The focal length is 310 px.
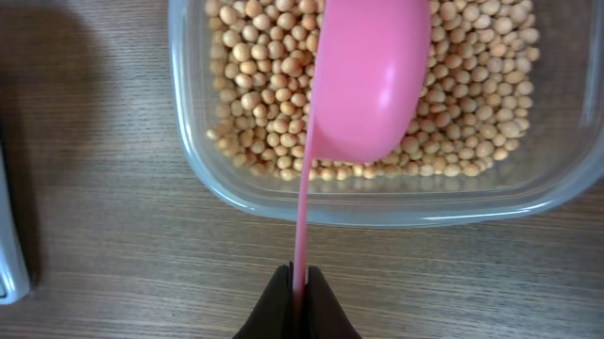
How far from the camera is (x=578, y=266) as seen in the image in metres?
0.18

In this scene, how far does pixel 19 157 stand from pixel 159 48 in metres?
0.13

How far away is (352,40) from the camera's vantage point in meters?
0.10

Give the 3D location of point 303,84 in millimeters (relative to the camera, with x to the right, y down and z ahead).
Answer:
(2, -38, 138)

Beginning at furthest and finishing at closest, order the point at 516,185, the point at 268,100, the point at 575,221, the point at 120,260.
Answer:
1. the point at 120,260
2. the point at 575,221
3. the point at 268,100
4. the point at 516,185

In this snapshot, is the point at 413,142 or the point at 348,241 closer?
the point at 413,142

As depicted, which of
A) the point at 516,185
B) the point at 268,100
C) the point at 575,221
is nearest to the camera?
the point at 516,185

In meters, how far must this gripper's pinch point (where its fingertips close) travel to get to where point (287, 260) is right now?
0.11

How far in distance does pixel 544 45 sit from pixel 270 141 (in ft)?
0.40

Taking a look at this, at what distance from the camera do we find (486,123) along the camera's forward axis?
138 mm

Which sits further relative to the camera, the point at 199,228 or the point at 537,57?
the point at 199,228

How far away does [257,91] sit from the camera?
5.43 inches

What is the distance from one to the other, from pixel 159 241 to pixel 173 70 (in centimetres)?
13.5

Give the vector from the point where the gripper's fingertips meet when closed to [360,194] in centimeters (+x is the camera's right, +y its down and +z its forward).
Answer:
(2.5, -2.5, 3.0)

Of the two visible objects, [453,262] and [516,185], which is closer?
[516,185]

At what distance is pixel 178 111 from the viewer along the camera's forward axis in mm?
118

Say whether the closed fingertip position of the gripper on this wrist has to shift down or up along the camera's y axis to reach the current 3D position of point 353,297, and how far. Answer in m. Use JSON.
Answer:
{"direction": "down", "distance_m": 0.048}

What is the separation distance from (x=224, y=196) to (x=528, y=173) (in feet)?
0.39

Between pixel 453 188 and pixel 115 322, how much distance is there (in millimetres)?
242

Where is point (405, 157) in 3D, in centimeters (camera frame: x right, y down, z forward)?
(5.0, -0.5, 14.3)

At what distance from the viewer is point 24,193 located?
0.706 ft

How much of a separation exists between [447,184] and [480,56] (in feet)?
0.20

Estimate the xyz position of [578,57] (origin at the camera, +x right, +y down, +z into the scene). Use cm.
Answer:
(10.3, -4.1, 11.2)

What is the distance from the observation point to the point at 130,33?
190mm

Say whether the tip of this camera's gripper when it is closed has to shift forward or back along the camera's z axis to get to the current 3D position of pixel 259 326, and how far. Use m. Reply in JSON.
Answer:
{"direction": "back", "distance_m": 0.036}

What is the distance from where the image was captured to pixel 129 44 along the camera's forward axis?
191 millimetres

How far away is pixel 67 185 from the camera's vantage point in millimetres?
210
